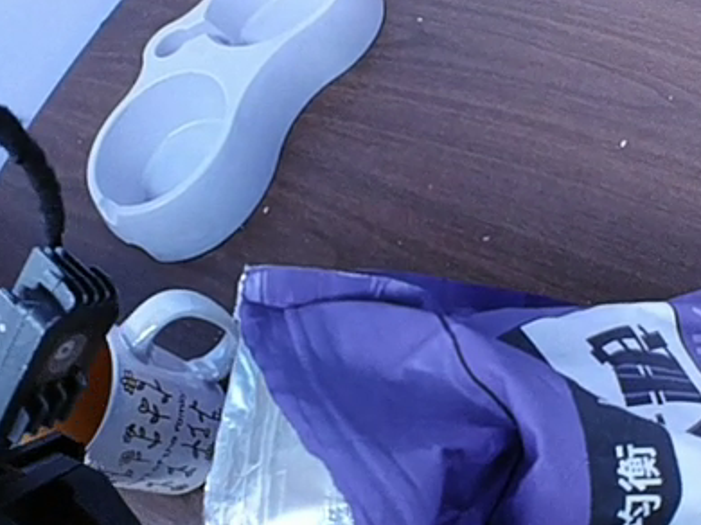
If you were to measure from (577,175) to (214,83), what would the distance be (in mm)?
276

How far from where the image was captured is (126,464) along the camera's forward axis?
289 millimetres

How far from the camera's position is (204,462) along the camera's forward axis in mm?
344

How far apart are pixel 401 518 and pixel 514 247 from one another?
0.963 ft

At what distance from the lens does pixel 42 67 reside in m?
0.632

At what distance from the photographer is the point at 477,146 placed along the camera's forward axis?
401mm

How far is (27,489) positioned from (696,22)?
494mm

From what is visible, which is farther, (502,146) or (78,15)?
(78,15)

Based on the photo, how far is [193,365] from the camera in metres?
0.359

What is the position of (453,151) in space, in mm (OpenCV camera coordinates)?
(70, -75, 406)

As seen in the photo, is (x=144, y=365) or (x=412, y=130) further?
(x=412, y=130)

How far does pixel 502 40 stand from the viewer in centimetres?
43.4

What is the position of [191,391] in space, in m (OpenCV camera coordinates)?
(-0.091, 0.072, 0.334)

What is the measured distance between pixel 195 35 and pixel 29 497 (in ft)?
1.384

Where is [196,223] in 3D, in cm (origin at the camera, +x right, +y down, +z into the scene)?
(-10.8, -2.8, 42.2)

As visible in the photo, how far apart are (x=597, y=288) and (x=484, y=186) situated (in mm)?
101

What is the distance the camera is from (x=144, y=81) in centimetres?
47.6

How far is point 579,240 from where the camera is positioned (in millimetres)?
349

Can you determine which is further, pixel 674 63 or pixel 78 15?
pixel 78 15

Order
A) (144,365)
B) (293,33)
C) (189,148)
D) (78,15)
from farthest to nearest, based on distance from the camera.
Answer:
(78,15) > (189,148) > (293,33) > (144,365)

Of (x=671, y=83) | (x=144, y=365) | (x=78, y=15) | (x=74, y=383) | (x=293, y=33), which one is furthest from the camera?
(x=78, y=15)

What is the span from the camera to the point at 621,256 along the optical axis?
1.103 feet

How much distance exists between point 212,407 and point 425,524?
0.931 ft
